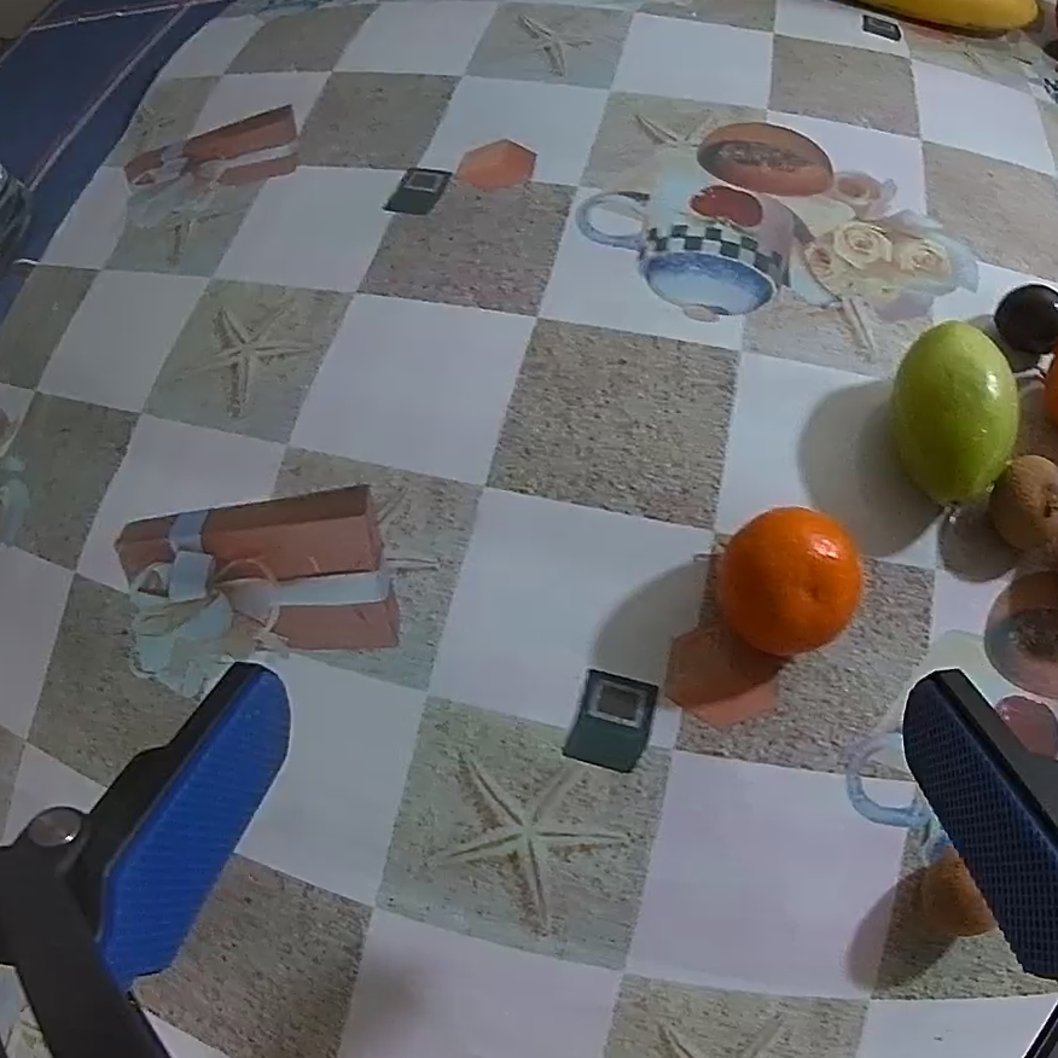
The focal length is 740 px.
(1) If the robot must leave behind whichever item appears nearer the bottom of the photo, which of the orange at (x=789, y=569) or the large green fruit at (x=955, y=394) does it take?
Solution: the large green fruit
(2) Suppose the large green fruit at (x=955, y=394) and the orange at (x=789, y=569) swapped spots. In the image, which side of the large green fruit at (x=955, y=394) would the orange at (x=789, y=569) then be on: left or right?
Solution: right
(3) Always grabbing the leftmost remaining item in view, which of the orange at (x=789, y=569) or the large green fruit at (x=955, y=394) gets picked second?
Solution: the large green fruit
